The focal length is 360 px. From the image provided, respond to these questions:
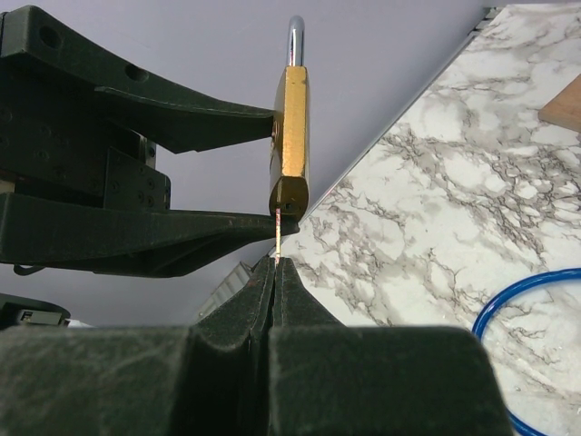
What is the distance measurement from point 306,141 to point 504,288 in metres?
0.408

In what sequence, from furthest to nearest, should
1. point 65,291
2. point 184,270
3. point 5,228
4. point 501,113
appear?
point 65,291, point 501,113, point 184,270, point 5,228

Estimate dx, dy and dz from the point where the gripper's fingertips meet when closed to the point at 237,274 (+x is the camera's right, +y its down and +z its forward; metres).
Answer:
(-0.109, 0.094, 0.593)

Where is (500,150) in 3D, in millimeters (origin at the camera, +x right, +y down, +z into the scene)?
(315, -105, 535)

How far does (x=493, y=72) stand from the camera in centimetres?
62.5

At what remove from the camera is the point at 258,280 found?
4.56 inches

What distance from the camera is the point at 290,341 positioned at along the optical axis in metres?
0.033

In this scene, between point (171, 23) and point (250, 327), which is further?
point (171, 23)

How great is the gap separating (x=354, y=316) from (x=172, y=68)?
1.514 ft

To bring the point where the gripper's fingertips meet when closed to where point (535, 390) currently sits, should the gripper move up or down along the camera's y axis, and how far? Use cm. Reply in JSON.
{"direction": "down", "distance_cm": 15.7}

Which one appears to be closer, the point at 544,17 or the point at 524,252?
the point at 524,252

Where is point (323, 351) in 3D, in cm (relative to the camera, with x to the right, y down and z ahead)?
(0.3, 1.2, 3.3)

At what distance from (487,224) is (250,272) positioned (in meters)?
0.448

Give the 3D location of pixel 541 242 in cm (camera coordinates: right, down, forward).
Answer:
(30.7, 2.7, 43.6)

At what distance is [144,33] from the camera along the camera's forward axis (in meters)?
0.495

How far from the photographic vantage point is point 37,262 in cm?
11.9

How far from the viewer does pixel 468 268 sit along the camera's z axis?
1.546ft

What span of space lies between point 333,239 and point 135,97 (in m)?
0.512

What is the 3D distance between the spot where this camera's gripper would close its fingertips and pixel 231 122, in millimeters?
78

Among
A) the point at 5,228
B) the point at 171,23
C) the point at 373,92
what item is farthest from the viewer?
the point at 373,92

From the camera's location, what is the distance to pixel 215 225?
0.519ft

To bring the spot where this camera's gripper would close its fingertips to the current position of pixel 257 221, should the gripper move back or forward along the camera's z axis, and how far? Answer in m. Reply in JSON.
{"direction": "forward", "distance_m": 0.020}

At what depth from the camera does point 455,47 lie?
75.2 cm

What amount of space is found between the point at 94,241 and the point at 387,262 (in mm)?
475

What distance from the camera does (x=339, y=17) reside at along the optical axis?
0.616m

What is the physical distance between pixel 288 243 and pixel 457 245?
0.315 meters
